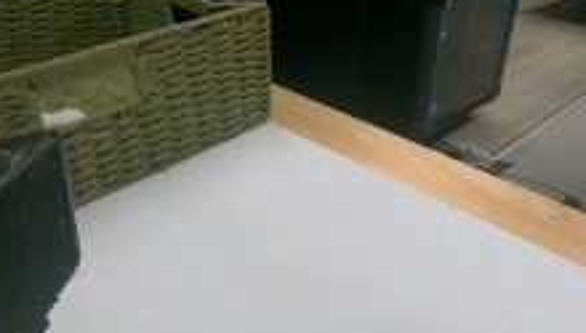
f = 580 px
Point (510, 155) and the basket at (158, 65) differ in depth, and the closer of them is the basket at (158, 65).
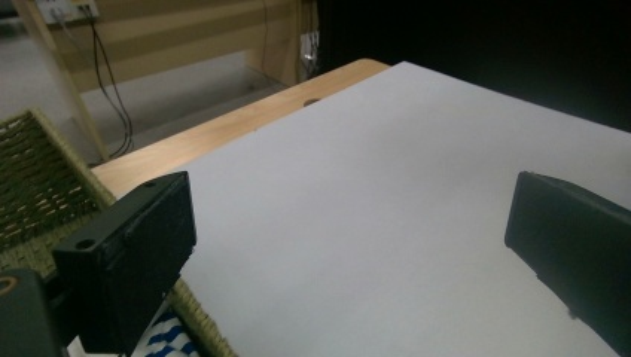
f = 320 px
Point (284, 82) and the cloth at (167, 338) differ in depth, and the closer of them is the cloth at (167, 338).
